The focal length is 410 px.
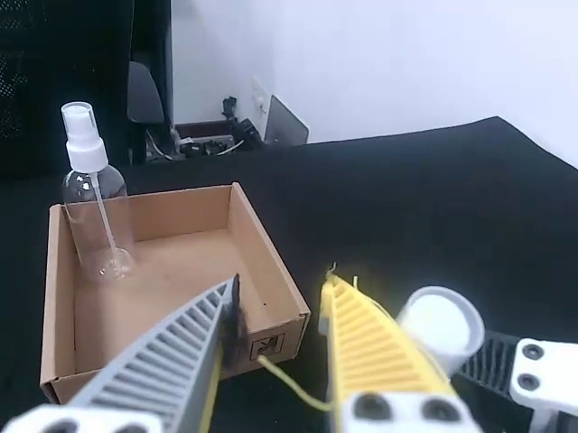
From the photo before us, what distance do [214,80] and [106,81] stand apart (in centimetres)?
114.3

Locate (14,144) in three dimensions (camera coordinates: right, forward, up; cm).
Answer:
(-35.9, 55.8, 9.1)

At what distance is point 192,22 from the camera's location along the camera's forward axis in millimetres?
1482

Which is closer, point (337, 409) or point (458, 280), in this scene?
point (337, 409)

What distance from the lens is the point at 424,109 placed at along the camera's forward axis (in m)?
0.85

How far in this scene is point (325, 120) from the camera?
1.18 m

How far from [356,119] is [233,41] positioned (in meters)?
0.76

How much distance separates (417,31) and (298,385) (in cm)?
74.4

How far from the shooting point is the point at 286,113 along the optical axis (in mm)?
1381

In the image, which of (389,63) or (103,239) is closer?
(103,239)

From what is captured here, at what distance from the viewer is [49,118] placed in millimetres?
555

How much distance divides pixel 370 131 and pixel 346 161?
1.699 feet

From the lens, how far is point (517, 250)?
1.468ft

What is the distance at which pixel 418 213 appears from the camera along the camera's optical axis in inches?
18.63

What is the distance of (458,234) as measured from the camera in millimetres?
454

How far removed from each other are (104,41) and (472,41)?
0.59m

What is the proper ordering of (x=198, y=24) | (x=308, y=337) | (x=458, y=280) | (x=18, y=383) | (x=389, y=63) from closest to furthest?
(x=18, y=383)
(x=308, y=337)
(x=458, y=280)
(x=389, y=63)
(x=198, y=24)

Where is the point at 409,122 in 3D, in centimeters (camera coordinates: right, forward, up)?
(28.3, 89.4, 19.4)

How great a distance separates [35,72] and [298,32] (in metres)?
0.82

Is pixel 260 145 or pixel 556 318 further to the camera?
pixel 260 145

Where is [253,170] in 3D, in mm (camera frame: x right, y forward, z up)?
(-31, 488, 49)

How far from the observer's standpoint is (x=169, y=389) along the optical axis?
3.30 inches

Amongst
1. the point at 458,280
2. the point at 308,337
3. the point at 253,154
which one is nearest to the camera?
the point at 308,337
